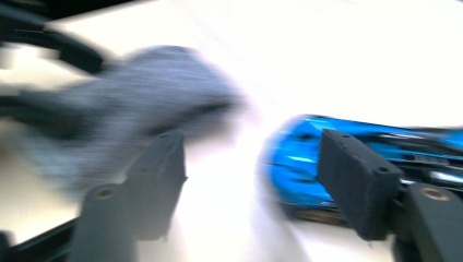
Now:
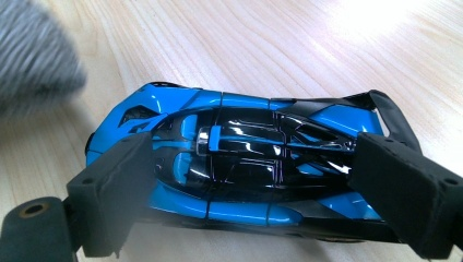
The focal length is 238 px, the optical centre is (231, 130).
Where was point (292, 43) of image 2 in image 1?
[393, 84]
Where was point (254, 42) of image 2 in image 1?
[362, 84]
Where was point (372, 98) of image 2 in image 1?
out of view
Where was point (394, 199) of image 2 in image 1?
on the gripper
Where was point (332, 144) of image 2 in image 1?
out of view
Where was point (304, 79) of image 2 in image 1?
[413, 112]
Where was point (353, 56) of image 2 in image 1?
[451, 93]
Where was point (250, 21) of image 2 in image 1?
[353, 68]
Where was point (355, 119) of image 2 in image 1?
out of view
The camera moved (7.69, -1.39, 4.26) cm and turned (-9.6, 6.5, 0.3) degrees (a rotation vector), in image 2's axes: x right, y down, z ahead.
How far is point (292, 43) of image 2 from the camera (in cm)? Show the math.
Match in image 1: (393, 84)
Lens distortion: small
With the camera's turn undone = (393, 84) rotated by (9.6, -6.5, -0.3) degrees = (362, 45)
Shift in x = 362 - 292 = 70 px
Pixels from centre = 362 - 231 = 131 px
Depth = (focal length · move right - pixels from centre · move ahead) / shift = (238 · 7.69 - 131 · 4.26) / 70 = (1830.22 - 558.06) / 70 = 1272.16 / 70 = 18.2 cm
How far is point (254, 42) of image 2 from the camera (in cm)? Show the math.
Match in image 1: (362, 84)
Lens distortion: small
With the camera's turn undone = (362, 84) rotated by (9.6, -6.5, -0.3) degrees = (333, 44)
Shift in x = 333 - 254 = 79 px
Pixels from centre = 333 - 231 = 102 px
Depth = (focal length · move right - pixels from centre · move ahead) / shift = (238 · 7.69 - 102 · 4.26) / 79 = (1830.22 - 434.52) / 79 = 1395.7 / 79 = 17.7 cm
